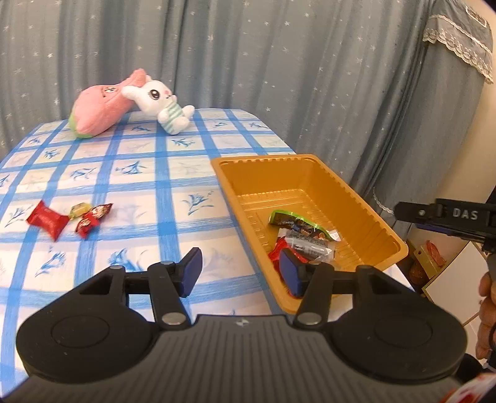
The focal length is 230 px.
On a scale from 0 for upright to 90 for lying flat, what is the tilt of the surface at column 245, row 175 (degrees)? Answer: 16 deg.
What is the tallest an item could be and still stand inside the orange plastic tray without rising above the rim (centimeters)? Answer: 6.6 cm.
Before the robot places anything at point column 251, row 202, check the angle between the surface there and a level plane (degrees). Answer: 1 deg.
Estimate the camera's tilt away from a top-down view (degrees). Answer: 51 deg.
